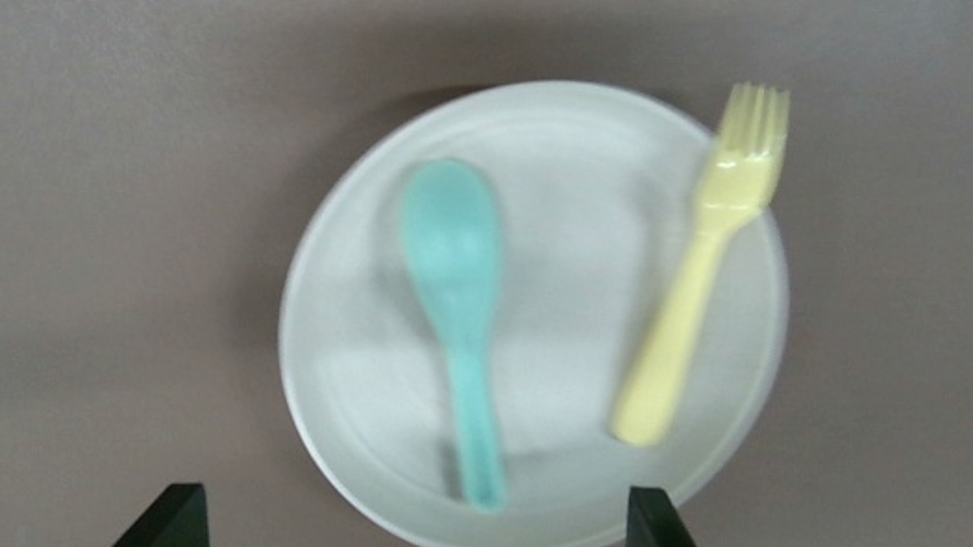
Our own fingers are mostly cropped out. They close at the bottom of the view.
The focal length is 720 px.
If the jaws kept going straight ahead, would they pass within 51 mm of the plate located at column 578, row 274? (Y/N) N
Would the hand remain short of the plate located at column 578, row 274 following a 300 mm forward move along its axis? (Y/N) N
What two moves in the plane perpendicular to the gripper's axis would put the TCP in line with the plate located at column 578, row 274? 57 mm to the right, 46 mm up
